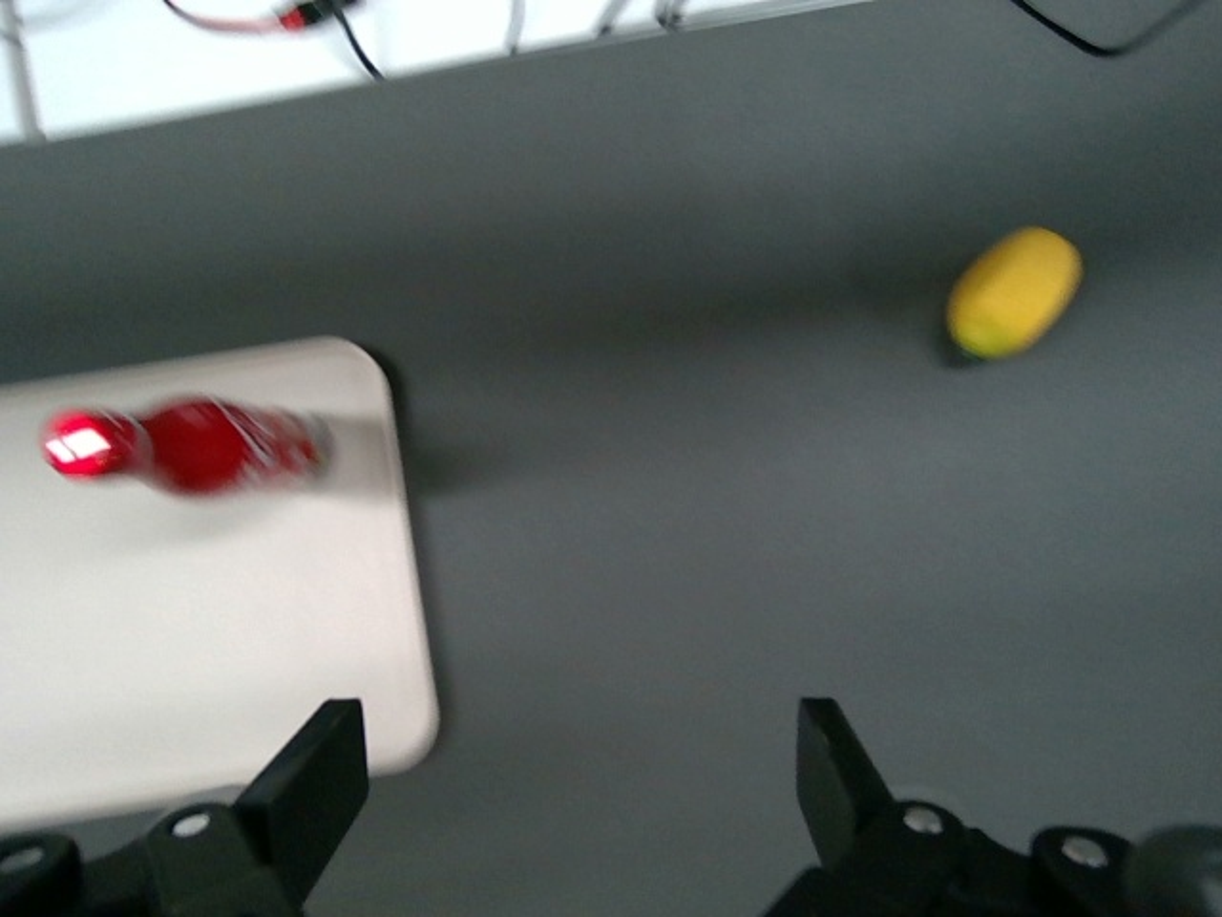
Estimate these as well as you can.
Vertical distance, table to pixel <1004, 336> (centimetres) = 3.7
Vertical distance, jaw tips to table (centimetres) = 30.8
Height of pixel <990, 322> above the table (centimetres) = 3.8
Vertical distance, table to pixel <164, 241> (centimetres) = 0.0
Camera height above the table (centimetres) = 46.4
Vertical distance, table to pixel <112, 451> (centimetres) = 17.5
